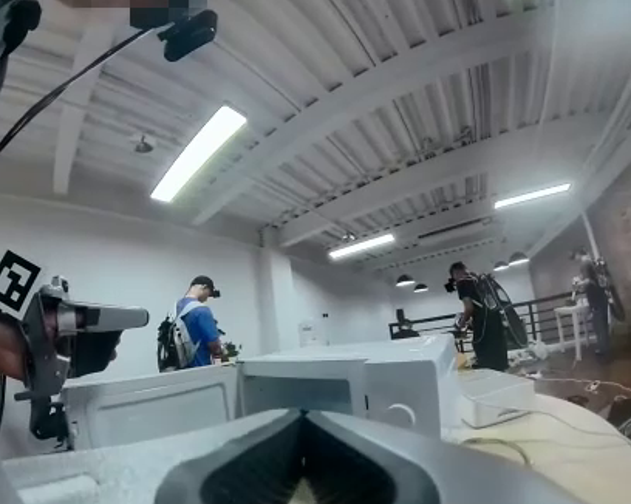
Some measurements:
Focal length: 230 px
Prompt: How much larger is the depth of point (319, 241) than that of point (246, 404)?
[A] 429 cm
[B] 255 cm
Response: A

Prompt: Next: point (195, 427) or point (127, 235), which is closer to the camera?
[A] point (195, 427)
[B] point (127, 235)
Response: A

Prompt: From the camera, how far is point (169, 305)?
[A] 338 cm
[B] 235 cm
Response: B

